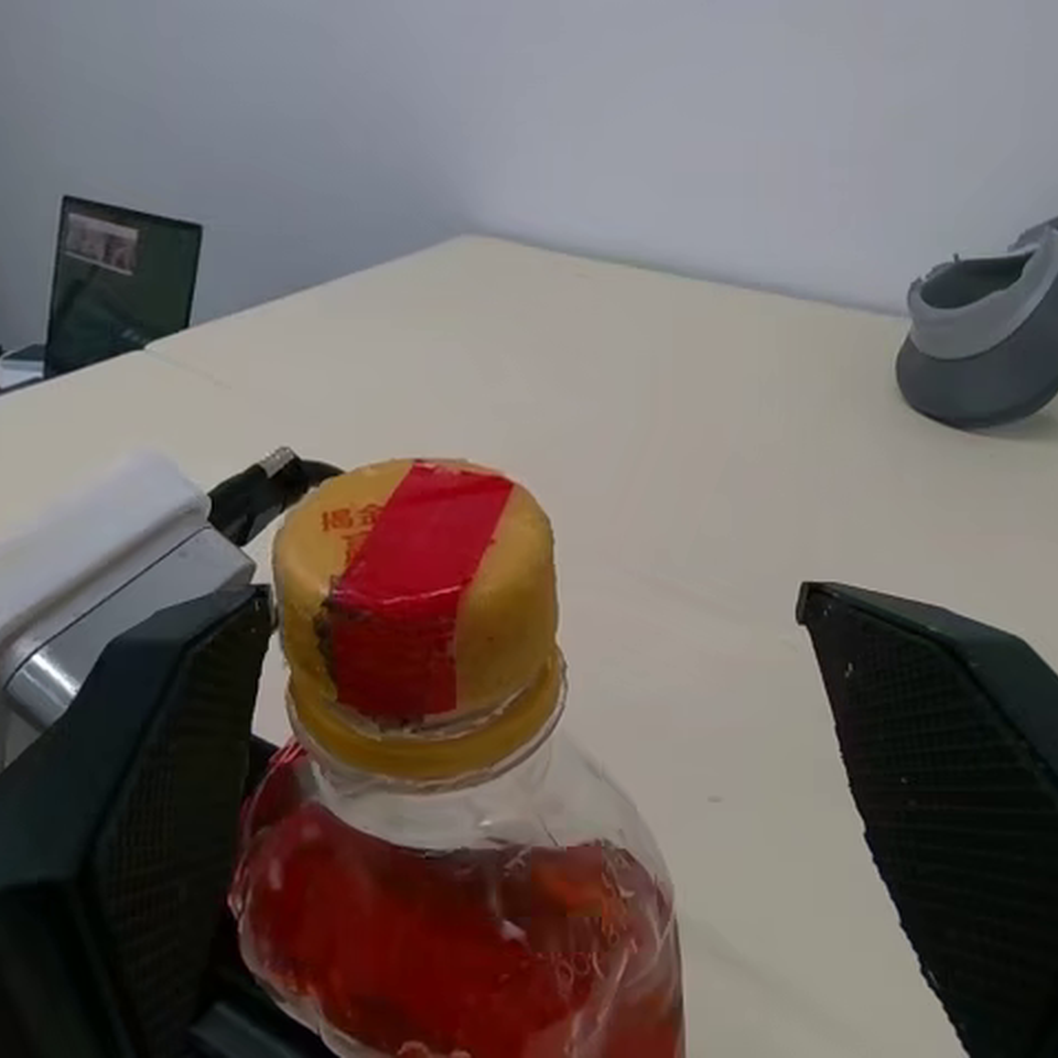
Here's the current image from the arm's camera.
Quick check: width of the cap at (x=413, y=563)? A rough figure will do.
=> Around 3 cm
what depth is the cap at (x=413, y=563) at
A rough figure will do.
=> Around 8 cm
